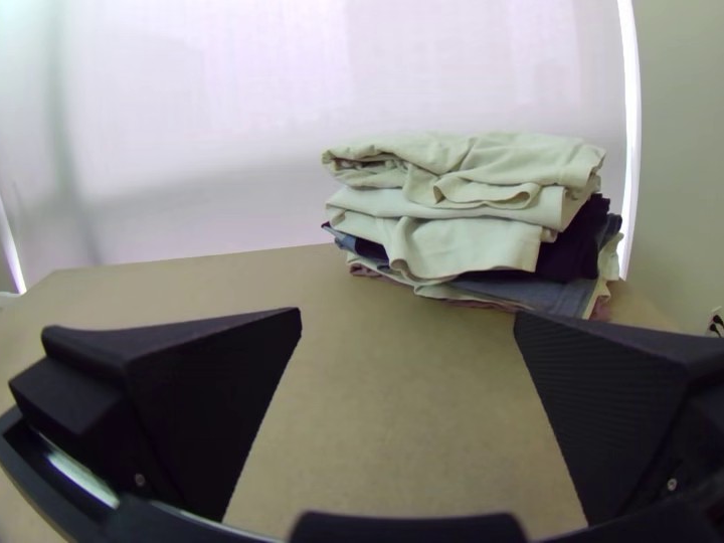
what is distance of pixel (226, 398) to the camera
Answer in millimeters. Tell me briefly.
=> In camera coordinates, pixel (226, 398) has a depth of 71 millimeters.
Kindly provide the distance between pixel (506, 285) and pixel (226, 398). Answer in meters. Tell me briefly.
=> Measured point to point, pixel (506, 285) and pixel (226, 398) are 0.261 meters apart.
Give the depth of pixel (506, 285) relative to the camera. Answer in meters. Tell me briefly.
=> The camera is separated from pixel (506, 285) by 0.281 meters.
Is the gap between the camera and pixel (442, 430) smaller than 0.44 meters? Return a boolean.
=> True
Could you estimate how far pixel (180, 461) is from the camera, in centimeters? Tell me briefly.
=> Pixel (180, 461) is at a depth of 5.5 centimeters.
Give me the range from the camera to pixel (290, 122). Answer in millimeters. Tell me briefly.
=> Pixel (290, 122) appears at a camera distance of 559 millimeters.
